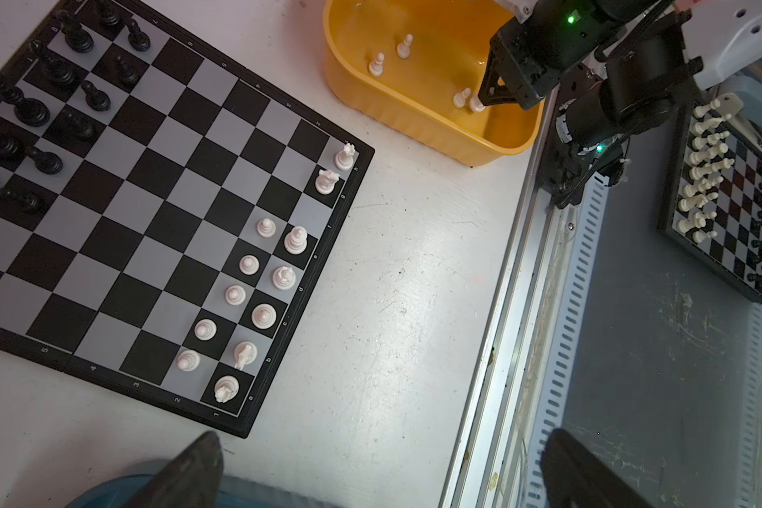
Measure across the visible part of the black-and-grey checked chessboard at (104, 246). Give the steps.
Real size: about 28.1 cm
Opposite edges: (51, 366), (198, 39)
Apparent size = sqrt((198 - 51)^2 + (366 - 39)^2) = 359 px
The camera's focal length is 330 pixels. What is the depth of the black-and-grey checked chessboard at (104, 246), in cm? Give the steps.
Depth = focal length * real size / apparent size = 330 * 28.1 / 359 = 25.8 cm
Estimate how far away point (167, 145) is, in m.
0.288
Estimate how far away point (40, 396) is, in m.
0.253
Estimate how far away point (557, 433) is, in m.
0.089
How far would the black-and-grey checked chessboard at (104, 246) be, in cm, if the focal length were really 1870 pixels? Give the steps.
Depth = focal length * real size / apparent size = 1870 * 28.1 / 359 = 146.4 cm
